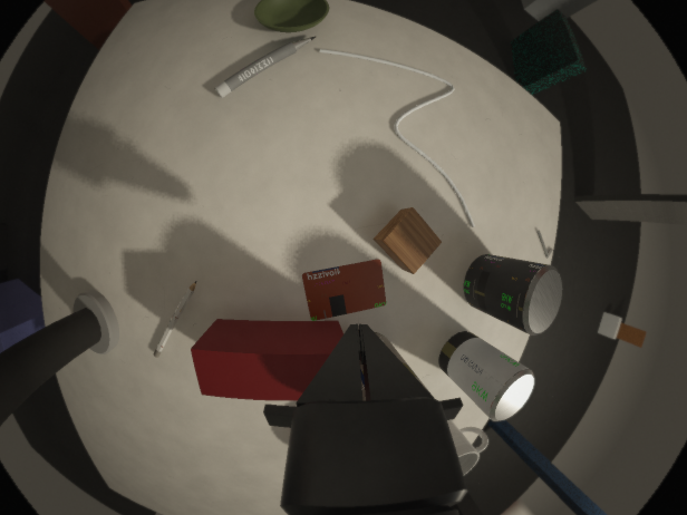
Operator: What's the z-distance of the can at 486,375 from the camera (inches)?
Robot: I'd estimate 7.9 in.
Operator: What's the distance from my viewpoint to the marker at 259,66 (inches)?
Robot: The camera is 7.9 in from the marker at 259,66.
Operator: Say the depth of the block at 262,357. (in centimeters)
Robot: It's roughly 17.8 cm from the lens.
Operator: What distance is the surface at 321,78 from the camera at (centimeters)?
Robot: Maybe 22.8 cm.
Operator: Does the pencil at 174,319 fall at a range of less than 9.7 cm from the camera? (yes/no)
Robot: No
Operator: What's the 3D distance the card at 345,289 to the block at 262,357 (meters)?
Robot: About 0.115 m.
